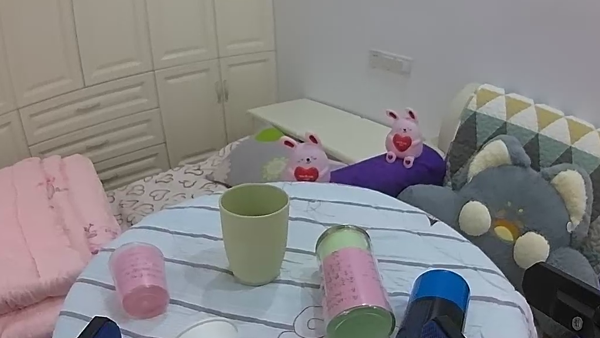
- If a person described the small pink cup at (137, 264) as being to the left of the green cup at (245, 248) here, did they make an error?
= no
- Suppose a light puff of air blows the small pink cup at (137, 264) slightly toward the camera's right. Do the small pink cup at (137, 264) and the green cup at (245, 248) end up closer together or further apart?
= closer together
